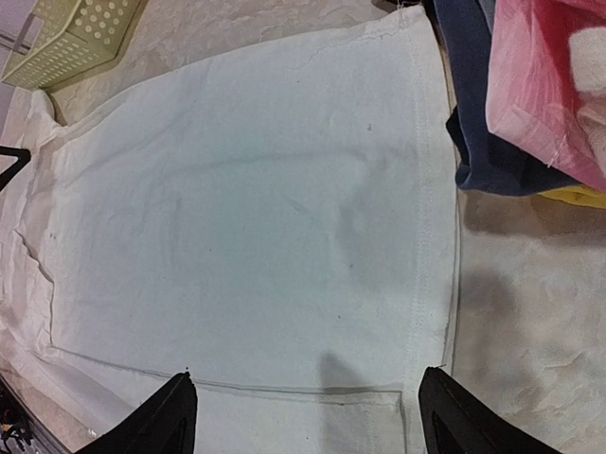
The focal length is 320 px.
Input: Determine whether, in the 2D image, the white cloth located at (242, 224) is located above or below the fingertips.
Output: above
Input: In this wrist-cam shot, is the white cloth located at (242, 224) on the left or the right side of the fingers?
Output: left
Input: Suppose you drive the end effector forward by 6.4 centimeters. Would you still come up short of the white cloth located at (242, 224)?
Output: yes
